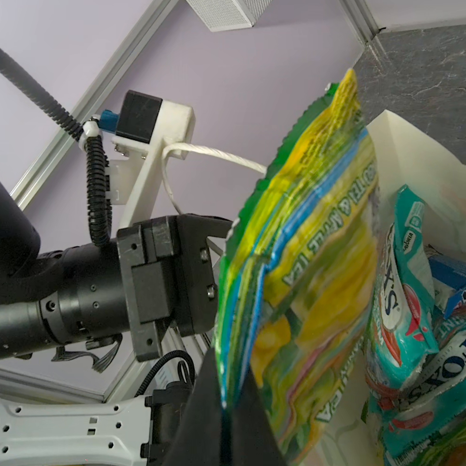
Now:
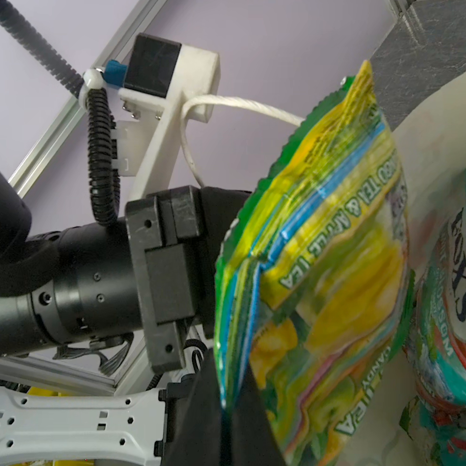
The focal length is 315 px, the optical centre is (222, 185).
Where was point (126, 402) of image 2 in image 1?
[114, 409]
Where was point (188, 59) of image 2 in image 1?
[168, 112]
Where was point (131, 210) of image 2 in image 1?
[121, 235]
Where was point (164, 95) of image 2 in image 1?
[148, 141]
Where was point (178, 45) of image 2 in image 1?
[159, 100]
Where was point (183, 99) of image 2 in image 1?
[164, 144]
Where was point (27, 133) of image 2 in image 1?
[21, 159]
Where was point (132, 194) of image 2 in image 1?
[121, 220]
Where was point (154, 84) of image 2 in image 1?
[140, 131]
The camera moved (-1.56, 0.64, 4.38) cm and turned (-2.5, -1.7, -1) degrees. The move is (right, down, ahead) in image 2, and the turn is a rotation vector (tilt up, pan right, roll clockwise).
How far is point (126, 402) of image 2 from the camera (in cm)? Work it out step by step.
In image 1: (114, 409)
Lens distortion: small, but non-square pixels can throw off triangulation
Estimated depth ≈ 35.4 cm
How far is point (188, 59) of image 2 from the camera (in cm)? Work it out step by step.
In image 1: (168, 112)
Lens distortion: small, but non-square pixels can throw off triangulation
Estimated depth ≈ 16.1 cm
